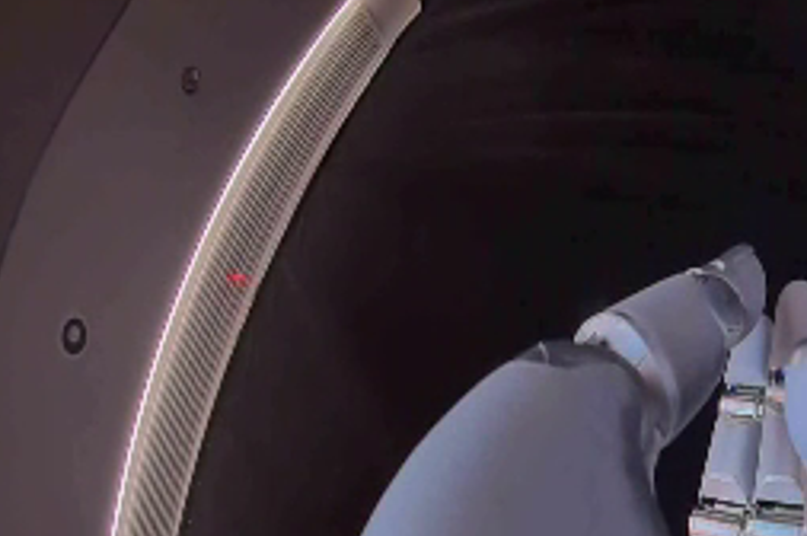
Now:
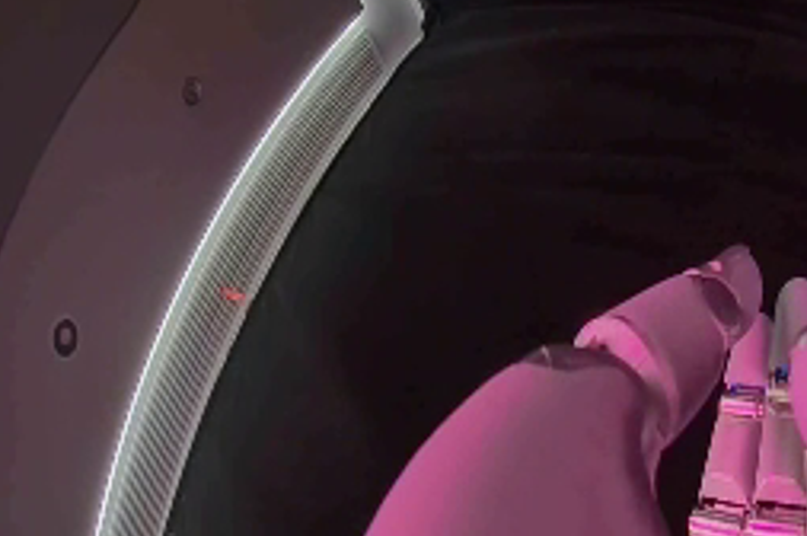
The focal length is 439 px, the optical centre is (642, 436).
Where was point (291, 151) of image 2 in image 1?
[293, 132]
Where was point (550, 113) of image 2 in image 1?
[554, 74]
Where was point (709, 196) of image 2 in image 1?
[719, 148]
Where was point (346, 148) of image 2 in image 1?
[348, 125]
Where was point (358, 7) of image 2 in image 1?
out of view
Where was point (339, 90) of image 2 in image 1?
[339, 68]
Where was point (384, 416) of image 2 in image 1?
[397, 386]
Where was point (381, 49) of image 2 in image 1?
[378, 22]
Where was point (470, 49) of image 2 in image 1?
[470, 17]
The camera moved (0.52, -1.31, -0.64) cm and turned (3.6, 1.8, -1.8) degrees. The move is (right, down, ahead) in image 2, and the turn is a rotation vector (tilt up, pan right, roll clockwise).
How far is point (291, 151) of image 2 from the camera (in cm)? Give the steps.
In image 1: (293, 132)
Lens distortion: too large to triangulate
Depth ≈ 87.9 cm
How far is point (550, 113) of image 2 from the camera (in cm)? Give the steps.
In image 1: (554, 74)
Lens distortion: too large to triangulate
Depth ≈ 89.3 cm
